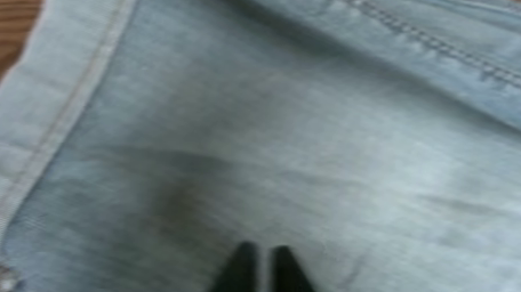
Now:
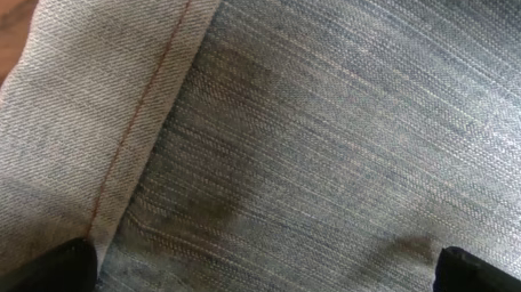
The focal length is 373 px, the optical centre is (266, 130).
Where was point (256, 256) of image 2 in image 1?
[140, 196]
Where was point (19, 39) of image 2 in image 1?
out of view
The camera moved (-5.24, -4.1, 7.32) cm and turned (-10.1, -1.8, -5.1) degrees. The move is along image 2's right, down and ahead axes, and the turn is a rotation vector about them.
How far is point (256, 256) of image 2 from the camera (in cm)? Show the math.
Same point in image 1: (140, 196)
Lens distortion: small
Without the rotation = (140, 196) rotated by (10.1, 1.8, 5.1) degrees = (152, 119)
Disparity in y = 119 - 256 = -137 px
Pixels from centre = 119 - 130 = -11 px
Depth = (focal length * move down - pixels from centre * move ahead) / disparity = (373 * (-4.1) - (-11) * 7.32) / (-137) = (-1529.3 - (-80.52)) / (-137) = -1448.78 / (-137) = 10.6 cm
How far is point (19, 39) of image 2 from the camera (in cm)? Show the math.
Same point in image 1: out of view, so can't triangulate
Estimated depth ≈ 9.5 cm
